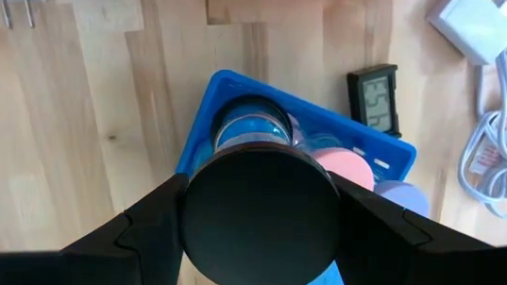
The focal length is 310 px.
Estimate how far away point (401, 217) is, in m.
0.07
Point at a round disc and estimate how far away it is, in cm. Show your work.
Location: (261, 209)
Opposite edges: (181, 213), (339, 224)
Span in pixels = √((339 − 181)² + (224 − 213)²) = 158 px
True span ≈ 4.3 cm
Depth = focal length × true span ÷ span in pixels = 310 × 4.3 ÷ 158 = 8.4 cm
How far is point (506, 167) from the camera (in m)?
0.27
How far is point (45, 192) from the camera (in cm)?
23.4
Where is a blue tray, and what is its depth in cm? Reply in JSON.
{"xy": [214, 102], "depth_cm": 17.7}
